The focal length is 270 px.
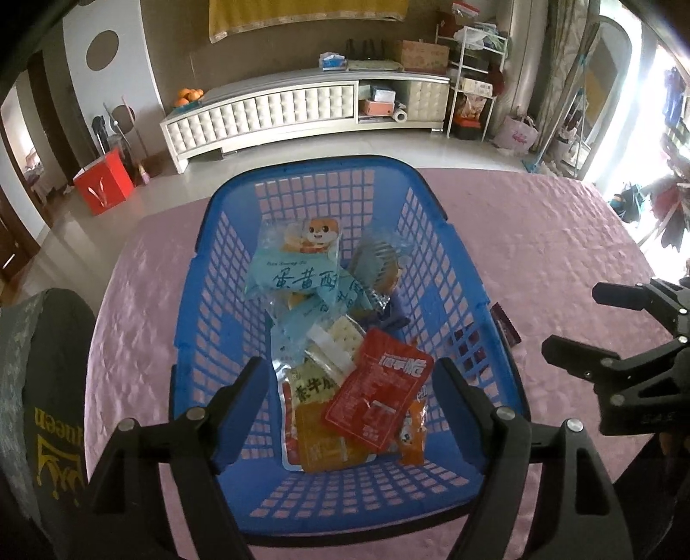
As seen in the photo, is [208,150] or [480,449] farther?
[208,150]

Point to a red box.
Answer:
[104,181]

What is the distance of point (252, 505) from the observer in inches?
3.75

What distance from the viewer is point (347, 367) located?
19.5cm

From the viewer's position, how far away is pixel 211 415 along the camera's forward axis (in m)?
0.069

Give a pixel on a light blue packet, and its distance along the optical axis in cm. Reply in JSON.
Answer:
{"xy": [298, 276], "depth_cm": 20.5}

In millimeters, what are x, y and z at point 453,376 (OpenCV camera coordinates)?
(40, 33, 91)

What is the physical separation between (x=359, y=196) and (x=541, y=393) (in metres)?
0.279

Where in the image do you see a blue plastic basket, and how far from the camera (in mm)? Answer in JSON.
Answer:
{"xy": [216, 276], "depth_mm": 170}

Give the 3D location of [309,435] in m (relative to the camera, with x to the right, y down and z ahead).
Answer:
(-0.031, 0.117, 0.186)

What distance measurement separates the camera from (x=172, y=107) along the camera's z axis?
1.119m

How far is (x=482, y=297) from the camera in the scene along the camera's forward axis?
136 mm

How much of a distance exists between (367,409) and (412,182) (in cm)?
18.2

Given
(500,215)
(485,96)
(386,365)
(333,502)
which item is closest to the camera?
(333,502)

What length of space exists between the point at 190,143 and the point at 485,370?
1.623 metres

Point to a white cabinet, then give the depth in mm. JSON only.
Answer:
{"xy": [302, 108], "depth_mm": 1151}

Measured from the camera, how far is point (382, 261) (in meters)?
0.229

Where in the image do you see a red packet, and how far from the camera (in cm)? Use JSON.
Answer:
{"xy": [380, 396], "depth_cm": 18.6}

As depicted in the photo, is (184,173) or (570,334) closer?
(570,334)

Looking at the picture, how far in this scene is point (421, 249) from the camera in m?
0.196

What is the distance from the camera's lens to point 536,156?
4.158ft

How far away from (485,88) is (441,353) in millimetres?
1695
